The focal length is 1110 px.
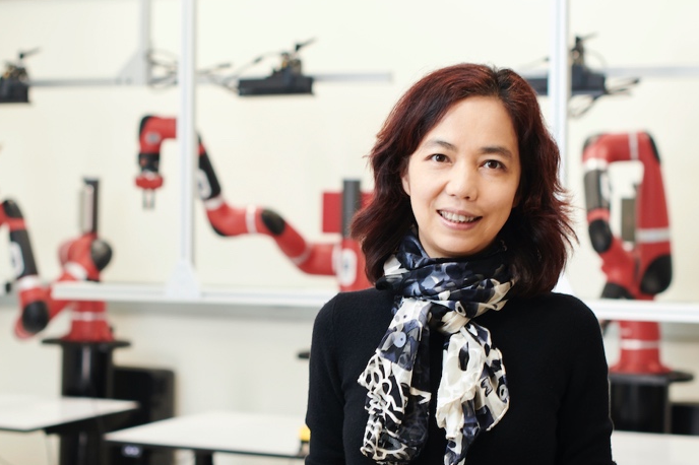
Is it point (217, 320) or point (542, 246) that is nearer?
point (542, 246)

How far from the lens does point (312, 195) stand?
15.2ft

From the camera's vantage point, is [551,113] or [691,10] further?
[691,10]

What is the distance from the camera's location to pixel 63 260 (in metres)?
4.48

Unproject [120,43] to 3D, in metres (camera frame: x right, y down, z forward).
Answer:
(-1.04, -0.86, 5.03)

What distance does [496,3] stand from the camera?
14.4ft

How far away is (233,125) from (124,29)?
72 centimetres

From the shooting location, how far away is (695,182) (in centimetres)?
411

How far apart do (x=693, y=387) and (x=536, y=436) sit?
311 cm

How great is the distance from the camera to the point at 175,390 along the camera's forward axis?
190 inches

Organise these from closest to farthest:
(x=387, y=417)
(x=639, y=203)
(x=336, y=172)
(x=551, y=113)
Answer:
(x=387, y=417), (x=551, y=113), (x=639, y=203), (x=336, y=172)

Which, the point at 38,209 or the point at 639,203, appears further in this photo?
the point at 38,209

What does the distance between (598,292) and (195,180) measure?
175 centimetres

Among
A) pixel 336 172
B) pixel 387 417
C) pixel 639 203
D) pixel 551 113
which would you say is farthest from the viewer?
pixel 336 172

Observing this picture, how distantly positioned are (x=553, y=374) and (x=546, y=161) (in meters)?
0.25

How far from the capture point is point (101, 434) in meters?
3.85

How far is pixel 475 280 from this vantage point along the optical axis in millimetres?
1257

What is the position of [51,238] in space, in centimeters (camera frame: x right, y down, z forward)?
(-139, 3, 516)

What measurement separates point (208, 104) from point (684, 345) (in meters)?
2.20

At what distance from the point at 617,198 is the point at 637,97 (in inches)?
15.1

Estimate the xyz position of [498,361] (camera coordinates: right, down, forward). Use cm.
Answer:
(17, 14, 124)

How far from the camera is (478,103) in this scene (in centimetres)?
126

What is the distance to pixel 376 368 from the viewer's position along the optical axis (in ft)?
4.18
